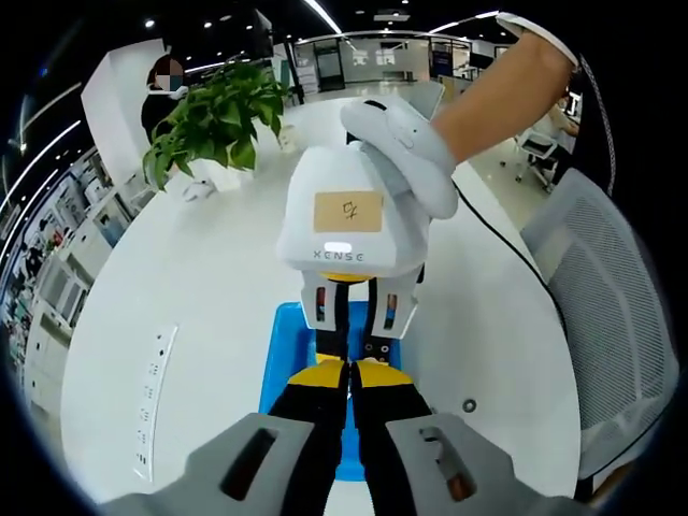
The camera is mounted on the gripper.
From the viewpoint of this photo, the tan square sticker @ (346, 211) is 8.2cm away.
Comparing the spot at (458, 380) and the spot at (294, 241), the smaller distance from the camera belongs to the spot at (294, 241).
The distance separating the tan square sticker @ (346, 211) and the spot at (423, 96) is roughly 119.4cm.
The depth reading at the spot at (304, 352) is 23.9cm.
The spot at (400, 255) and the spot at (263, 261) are 30.3cm apart.
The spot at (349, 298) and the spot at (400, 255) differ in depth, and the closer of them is the spot at (400, 255).
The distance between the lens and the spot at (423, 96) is 88.2cm.
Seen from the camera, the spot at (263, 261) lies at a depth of 34.4cm.
